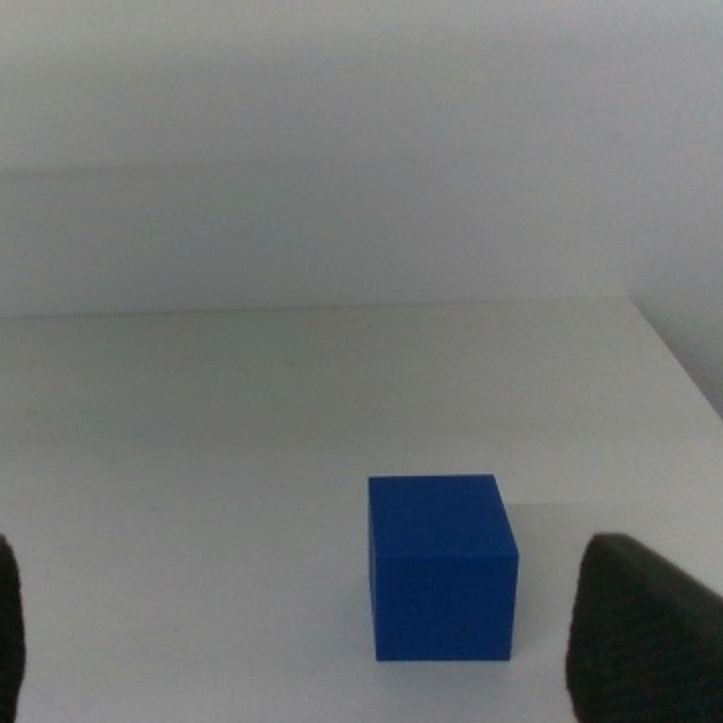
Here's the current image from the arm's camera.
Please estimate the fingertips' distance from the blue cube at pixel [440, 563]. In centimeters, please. 21.4
